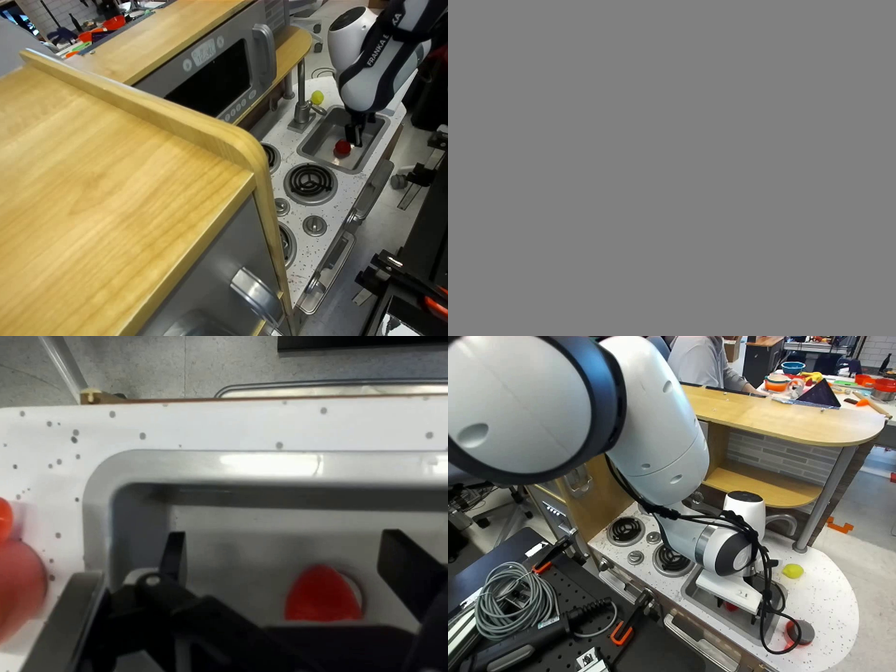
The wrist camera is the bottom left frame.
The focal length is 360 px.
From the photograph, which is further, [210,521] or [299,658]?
[210,521]

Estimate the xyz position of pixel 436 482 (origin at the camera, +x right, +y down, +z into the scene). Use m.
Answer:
(0.088, -0.009, 0.148)

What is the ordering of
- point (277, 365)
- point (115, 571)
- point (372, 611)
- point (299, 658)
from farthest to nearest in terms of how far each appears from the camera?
point (277, 365) > point (372, 611) > point (115, 571) > point (299, 658)

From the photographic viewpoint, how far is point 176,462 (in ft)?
0.547

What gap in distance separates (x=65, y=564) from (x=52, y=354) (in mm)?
525

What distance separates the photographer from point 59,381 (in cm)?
75.8

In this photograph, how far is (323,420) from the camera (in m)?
0.155

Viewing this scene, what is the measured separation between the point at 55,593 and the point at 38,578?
1.3 cm

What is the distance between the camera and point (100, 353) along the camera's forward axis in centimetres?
73.9

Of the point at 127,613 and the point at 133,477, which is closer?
the point at 127,613

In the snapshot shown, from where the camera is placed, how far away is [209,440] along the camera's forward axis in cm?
16.6

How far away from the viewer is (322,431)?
0.510 feet

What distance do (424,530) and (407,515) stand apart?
1.3cm

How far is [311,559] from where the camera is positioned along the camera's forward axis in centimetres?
22.5

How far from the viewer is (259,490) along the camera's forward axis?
0.226m

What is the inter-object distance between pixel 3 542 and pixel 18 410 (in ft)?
0.219

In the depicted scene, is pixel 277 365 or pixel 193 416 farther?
pixel 277 365

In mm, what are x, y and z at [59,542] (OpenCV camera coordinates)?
(-85, 20, 185)

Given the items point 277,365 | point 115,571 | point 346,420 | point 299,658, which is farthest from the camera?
point 277,365

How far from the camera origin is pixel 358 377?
2.187 ft

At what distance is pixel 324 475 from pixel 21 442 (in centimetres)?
15.1

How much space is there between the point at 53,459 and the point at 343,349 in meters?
0.627

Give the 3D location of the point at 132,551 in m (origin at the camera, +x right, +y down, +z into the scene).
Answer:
(-0.050, 0.026, 0.197)
